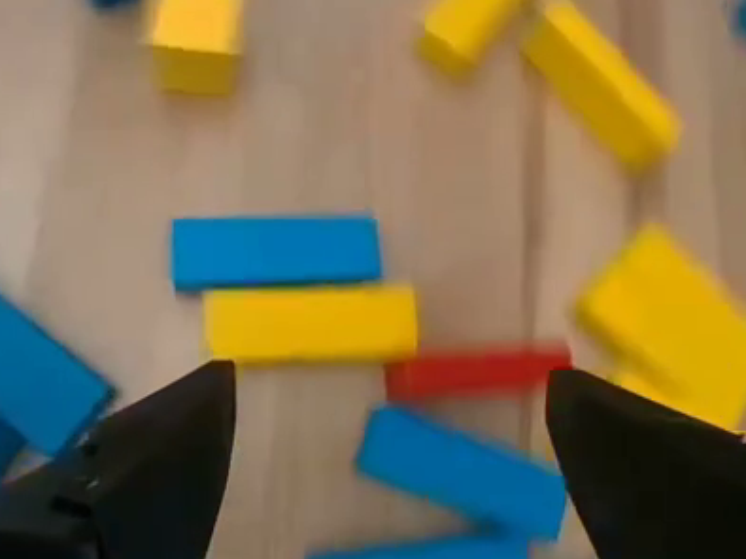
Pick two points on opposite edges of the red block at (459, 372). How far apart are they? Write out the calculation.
True size: about 6.9 cm
Opposite edges: (385, 380), (571, 362)
Apparent size = sqrt((571 - 385)^2 + (380 - 362)^2) = 187 px
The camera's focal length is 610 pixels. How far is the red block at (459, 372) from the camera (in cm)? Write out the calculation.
Depth = focal length * true size / apparent size = 610 * 6.9 / 187 = 22.5 cm
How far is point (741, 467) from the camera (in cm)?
6.7
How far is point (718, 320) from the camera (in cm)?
24.7
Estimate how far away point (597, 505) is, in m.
0.091
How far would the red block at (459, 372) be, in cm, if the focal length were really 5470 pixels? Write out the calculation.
Depth = focal length * true size / apparent size = 5470 * 6.9 / 187 = 201.8 cm
